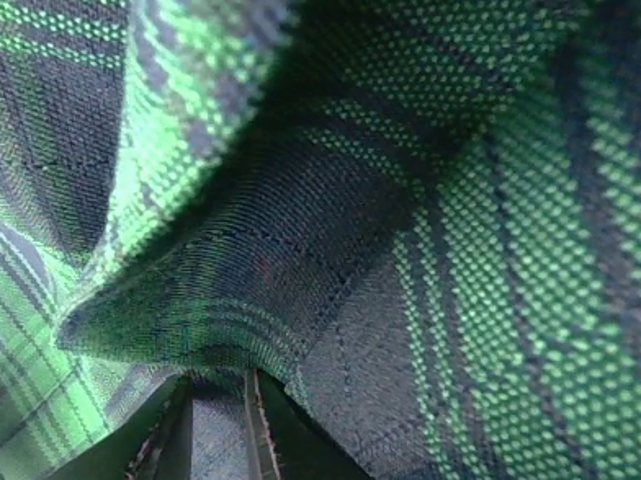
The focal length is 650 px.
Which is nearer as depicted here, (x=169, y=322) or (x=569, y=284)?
(x=569, y=284)

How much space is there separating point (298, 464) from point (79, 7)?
0.212 ft

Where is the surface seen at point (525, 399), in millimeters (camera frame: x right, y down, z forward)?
(23, 18, 74)

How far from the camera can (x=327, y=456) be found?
0.091 meters

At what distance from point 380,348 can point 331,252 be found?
1.6 centimetres

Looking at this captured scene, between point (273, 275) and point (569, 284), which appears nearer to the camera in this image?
point (569, 284)

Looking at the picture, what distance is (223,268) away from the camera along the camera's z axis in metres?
0.101

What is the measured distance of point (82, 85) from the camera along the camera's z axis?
3.28 inches

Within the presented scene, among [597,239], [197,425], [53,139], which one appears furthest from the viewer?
[197,425]

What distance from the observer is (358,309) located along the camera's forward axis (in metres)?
0.096

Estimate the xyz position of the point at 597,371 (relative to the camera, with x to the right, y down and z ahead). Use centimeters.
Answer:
(2.8, 1.3, 6.7)

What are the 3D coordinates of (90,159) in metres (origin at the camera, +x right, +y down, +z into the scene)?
(-0.034, -0.012, 0.094)

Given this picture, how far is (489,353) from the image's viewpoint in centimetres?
7.8

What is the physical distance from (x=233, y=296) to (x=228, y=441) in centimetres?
4.9

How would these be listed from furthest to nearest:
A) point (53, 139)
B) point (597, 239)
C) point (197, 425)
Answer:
point (197, 425)
point (53, 139)
point (597, 239)

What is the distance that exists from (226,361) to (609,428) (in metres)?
0.079

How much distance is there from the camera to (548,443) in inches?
2.85

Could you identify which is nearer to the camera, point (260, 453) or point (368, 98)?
point (368, 98)

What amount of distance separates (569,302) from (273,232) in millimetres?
41

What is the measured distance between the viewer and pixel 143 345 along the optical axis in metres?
0.120

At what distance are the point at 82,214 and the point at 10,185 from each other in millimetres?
12

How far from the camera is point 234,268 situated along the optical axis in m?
0.101

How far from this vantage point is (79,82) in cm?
8.3
